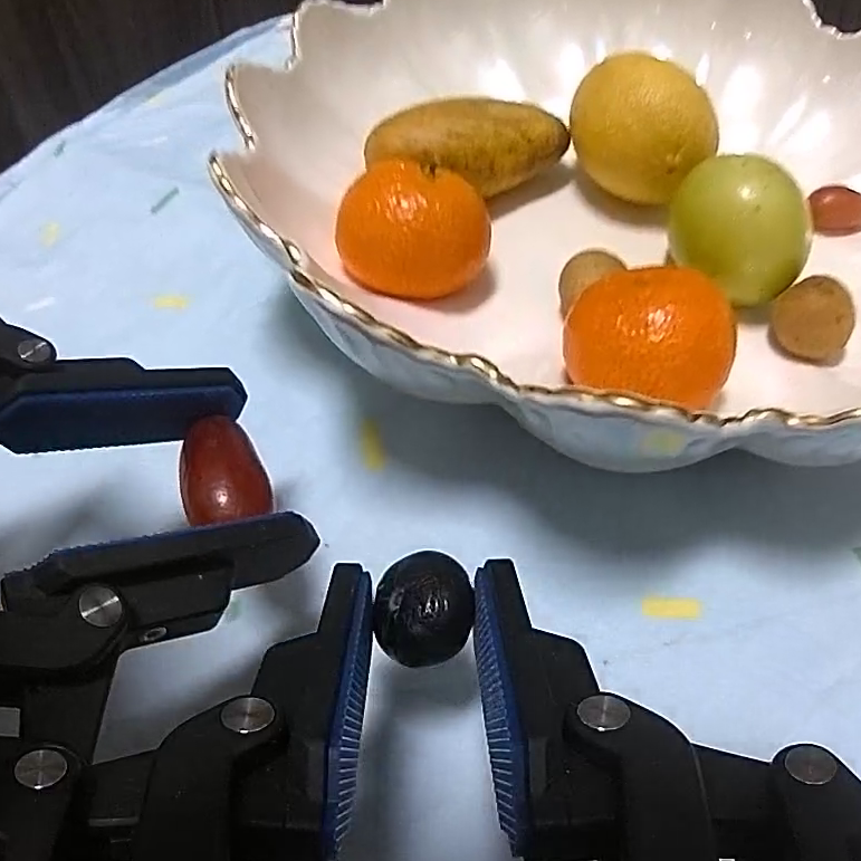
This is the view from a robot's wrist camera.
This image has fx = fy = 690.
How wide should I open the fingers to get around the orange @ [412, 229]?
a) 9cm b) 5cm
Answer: b) 5cm
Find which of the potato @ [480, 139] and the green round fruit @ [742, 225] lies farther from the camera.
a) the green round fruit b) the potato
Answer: b) the potato
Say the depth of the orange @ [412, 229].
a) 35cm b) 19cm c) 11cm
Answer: b) 19cm
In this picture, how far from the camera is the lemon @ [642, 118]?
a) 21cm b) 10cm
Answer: a) 21cm
